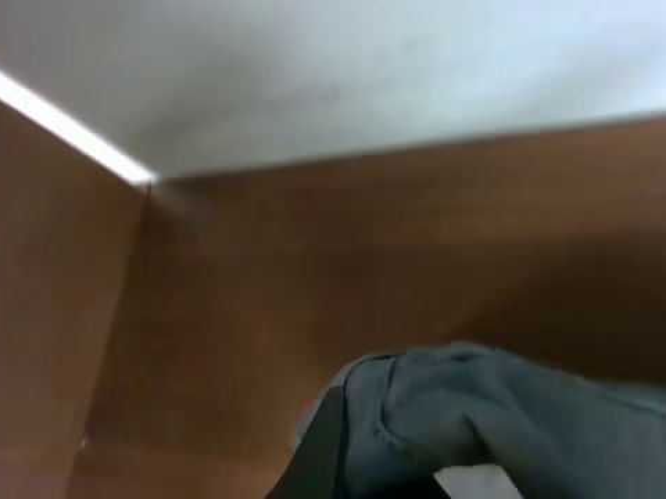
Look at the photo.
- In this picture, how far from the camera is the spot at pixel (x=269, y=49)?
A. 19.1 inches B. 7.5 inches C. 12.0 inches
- A
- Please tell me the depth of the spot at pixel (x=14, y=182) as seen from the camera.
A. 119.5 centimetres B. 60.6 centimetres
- B
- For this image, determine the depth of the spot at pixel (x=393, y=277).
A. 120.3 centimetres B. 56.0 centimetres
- B
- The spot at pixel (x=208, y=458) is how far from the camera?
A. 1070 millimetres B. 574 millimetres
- B
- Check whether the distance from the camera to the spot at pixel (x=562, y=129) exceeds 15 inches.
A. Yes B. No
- A
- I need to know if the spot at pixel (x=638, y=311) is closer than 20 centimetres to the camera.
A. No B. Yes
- A
